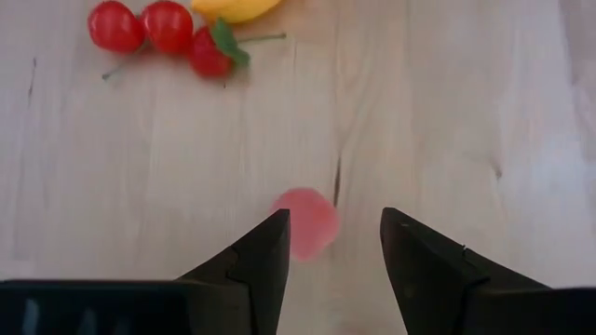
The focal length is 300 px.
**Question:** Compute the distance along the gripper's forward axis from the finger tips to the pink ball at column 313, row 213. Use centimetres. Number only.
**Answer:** 3.3

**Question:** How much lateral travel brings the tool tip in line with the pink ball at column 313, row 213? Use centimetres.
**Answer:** left by 0.4

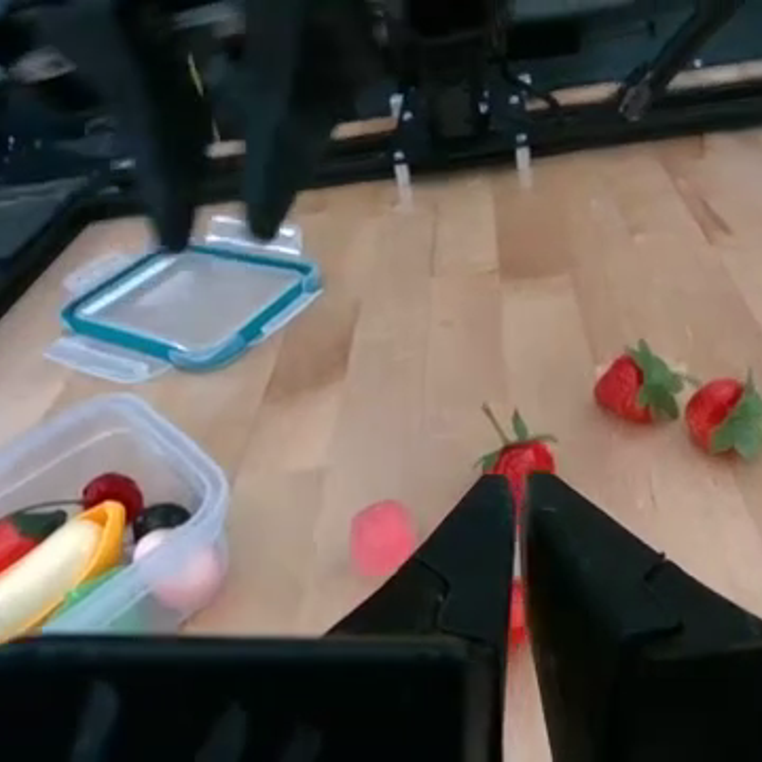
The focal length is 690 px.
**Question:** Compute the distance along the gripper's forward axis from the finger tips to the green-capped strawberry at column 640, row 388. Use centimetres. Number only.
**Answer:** 19.9

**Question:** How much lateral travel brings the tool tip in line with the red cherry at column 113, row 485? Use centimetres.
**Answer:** left by 16.8

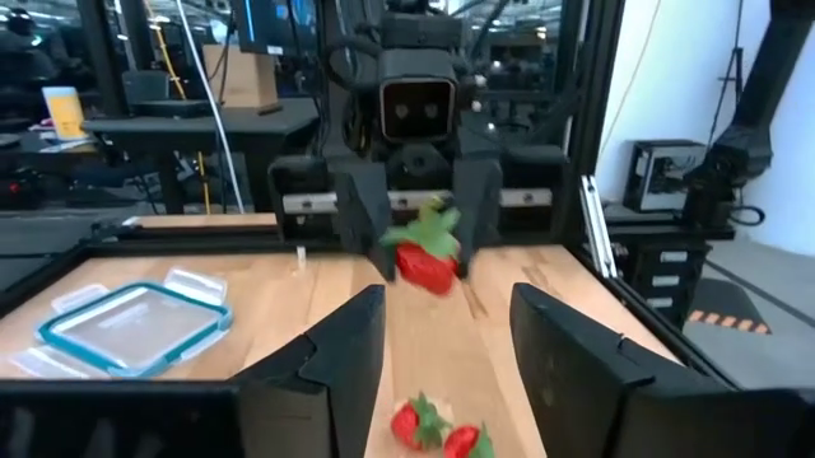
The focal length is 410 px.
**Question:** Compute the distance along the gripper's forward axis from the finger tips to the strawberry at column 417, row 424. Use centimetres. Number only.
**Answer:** 13.5

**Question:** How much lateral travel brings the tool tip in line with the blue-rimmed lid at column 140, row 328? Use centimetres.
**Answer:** left by 29.4

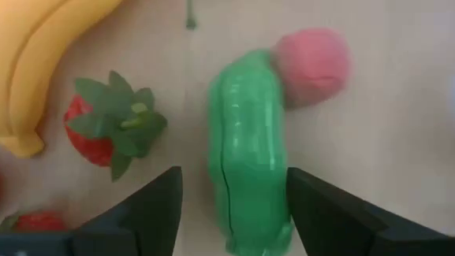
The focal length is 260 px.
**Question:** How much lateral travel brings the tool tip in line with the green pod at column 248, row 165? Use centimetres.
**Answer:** right by 0.5

